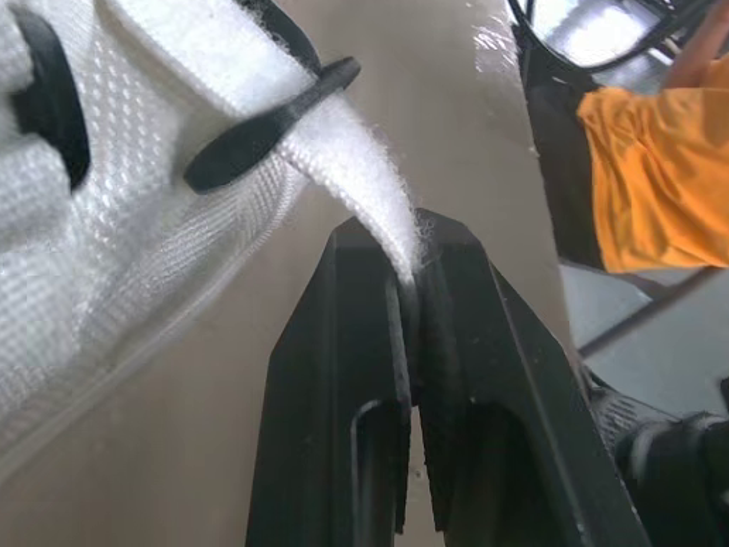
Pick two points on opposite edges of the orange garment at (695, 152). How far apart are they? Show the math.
Actual size ≈ 27.7 cm
Edges: (686, 88), (713, 265)
Size in the image = √((713 − 686)² + (265 − 88)²) = 179 px
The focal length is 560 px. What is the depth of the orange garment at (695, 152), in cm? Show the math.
Depth = focal length × actual size / size in the image = 560 × 27.7 / 179 = 86.7 cm
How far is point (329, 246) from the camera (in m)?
0.077
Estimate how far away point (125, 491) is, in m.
0.086
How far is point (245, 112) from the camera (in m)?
0.064
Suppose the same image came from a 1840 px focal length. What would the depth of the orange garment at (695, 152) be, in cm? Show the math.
Depth = focal length × actual size / size in the image = 1840 × 27.7 / 179 = 284.7 cm
